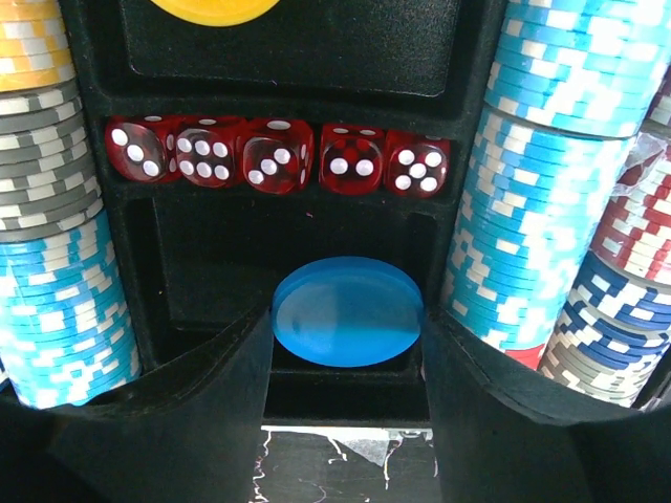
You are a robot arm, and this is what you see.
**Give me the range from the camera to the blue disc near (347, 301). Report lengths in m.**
0.142 m

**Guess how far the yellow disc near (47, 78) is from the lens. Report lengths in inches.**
4.0 in

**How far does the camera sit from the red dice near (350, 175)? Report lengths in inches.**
5.0 in

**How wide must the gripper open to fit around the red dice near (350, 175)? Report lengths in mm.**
17 mm

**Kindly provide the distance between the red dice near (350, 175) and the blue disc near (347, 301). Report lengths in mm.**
39 mm

